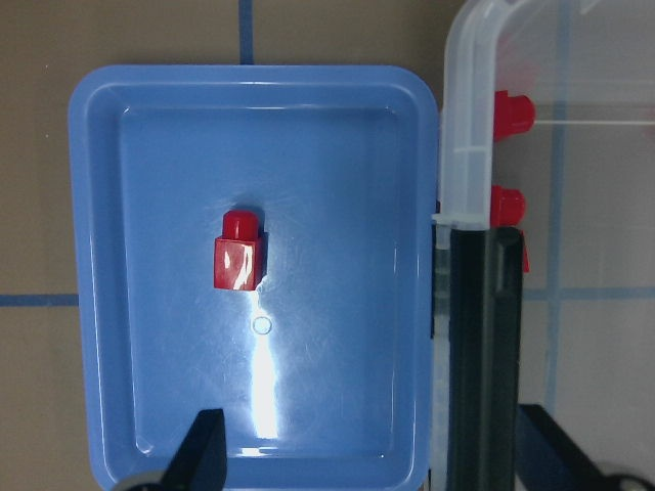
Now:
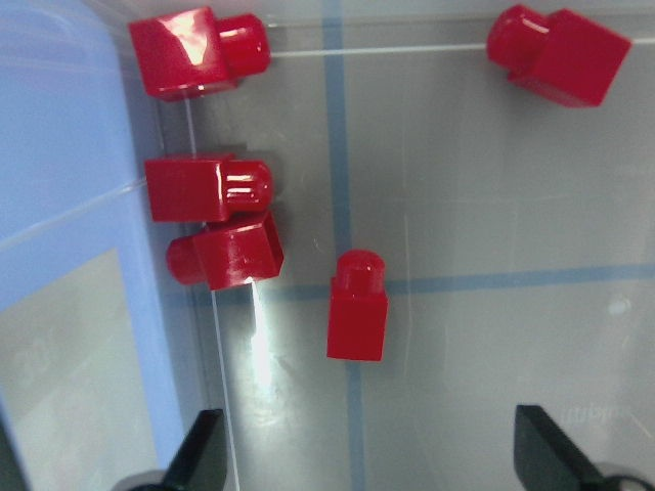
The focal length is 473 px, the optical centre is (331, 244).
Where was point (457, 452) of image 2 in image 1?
out of view
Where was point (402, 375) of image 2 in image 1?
out of view
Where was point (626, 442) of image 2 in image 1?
out of view
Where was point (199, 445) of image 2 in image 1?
on the gripper
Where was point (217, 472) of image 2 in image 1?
on the gripper
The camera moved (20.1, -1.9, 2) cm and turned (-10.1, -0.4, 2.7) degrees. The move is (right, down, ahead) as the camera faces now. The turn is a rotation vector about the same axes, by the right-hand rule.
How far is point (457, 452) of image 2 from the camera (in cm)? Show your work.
Same point in image 1: out of view, so can't triangulate
Estimated depth ≈ 32.2 cm
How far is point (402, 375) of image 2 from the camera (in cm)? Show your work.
Same point in image 1: out of view, so can't triangulate
Estimated depth ≈ 30.2 cm
